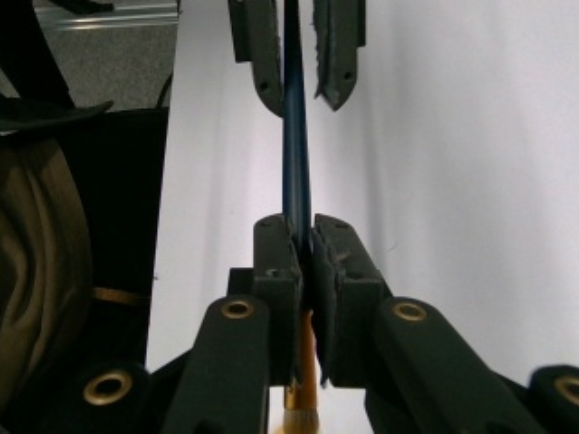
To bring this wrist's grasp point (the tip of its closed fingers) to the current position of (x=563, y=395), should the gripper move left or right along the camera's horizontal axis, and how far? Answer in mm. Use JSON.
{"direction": "right", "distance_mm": 38}

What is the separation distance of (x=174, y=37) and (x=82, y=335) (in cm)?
89.5

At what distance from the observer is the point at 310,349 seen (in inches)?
3.49

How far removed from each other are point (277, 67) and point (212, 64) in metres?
0.169

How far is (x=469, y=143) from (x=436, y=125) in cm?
2.2

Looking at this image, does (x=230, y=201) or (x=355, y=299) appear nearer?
(x=355, y=299)

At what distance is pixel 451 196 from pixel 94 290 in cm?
28.9

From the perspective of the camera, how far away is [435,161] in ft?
0.794

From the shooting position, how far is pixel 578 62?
26.4cm

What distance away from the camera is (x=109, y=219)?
1.156ft

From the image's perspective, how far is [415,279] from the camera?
0.712ft

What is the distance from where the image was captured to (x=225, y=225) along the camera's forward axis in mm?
231

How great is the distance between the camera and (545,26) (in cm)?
27.5

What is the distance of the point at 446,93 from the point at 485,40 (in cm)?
5.2

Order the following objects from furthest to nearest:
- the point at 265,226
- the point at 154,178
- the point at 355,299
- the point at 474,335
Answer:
the point at 154,178
the point at 474,335
the point at 265,226
the point at 355,299

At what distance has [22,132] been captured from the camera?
13.49 inches

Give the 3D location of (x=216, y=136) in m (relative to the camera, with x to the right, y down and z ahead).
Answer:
(-0.048, -0.052, 0.252)

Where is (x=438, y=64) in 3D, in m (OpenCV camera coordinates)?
(0.098, -0.101, 0.267)

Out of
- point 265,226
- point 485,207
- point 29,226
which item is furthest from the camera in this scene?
point 29,226

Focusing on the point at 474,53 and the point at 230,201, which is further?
the point at 474,53

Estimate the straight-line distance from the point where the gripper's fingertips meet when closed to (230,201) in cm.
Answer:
13.0

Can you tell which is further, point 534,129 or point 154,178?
point 154,178

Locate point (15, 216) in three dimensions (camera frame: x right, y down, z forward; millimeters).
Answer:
(-218, -1, 295)

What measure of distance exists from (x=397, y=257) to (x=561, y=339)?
87mm

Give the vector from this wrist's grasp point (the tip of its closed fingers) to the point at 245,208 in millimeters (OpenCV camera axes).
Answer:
(-27, -11, 122)

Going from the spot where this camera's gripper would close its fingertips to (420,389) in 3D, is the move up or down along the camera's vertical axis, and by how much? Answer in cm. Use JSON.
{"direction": "down", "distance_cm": 1.8}

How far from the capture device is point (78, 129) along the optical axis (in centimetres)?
38.7
